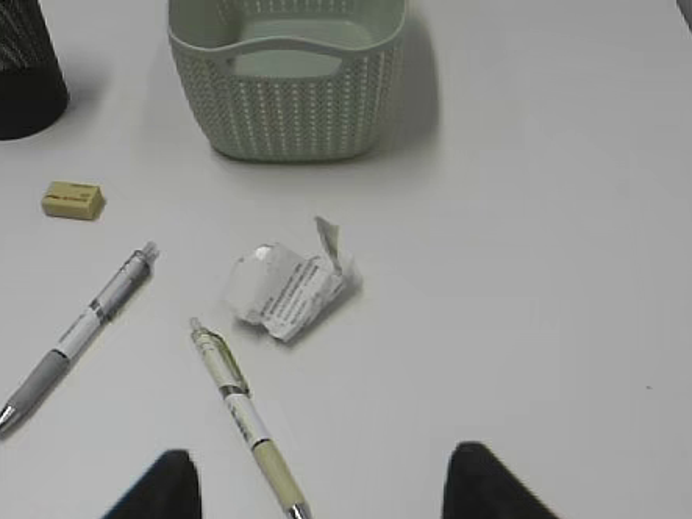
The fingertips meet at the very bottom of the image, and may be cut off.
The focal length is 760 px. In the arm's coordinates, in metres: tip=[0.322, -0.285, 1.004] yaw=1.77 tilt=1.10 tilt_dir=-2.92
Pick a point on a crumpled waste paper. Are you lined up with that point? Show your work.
Crumpled waste paper: pixel (291, 291)
Spot straight below the gripper: below the picture
Offset right in the picture: about -0.023 m
Offset up in the picture: about 0.234 m
Picture right, in the arm's axes = (cos(yaw), sin(yaw)) = (cos(1.77), sin(1.77)) = (-0.198, 0.980)
Picture up, in the arm's axes = (-sin(yaw), cos(yaw)) = (-0.980, -0.198)
Move = offset right * picture right + offset up * picture up = -0.023 * (-0.198, 0.980) + 0.234 * (-0.980, -0.198) = (-0.225, -0.069) m
Target = tip + move = (0.322, -0.285) + (-0.225, -0.069) = (0.097, -0.354) m
Distance to move = sqrt((-0.225)^2 + (-0.069)^2) = 0.235 m
Lined up (within 0.02 m)? 0.235 >= 0.02, so no
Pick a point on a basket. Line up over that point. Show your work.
Basket: pixel (297, 110)
Spot straight below the gripper: below the picture
Offset right in the picture: about -0.018 m
Offset up in the picture: about 0.357 m
Picture right, in the arm's axes = (cos(yaw), sin(yaw)) = (cos(1.77), sin(1.77)) = (-0.198, 0.980)
Picture up, in the arm's axes = (-sin(yaw), cos(yaw)) = (-0.980, -0.198)
Move = offset right * picture right + offset up * picture up = -0.018 * (-0.198, 0.980) + 0.357 * (-0.980, -0.198) = (-0.346, -0.088) m
Target = tip + move = (0.322, -0.285) + (-0.346, -0.088) = (-0.024, -0.373) m
Distance to move = sqrt((-0.346)^2 + (-0.088)^2) = 0.357 m
Already lined up (within 0.02 m)? 0.357 >= 0.02, so no
